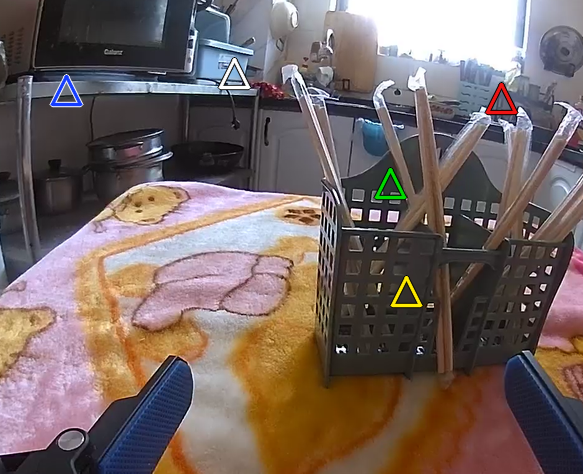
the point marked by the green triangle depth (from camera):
10.8 inches
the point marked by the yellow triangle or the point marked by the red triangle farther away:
The point marked by the red triangle
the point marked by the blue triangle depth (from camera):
25.0 inches
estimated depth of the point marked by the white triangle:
57.7 inches
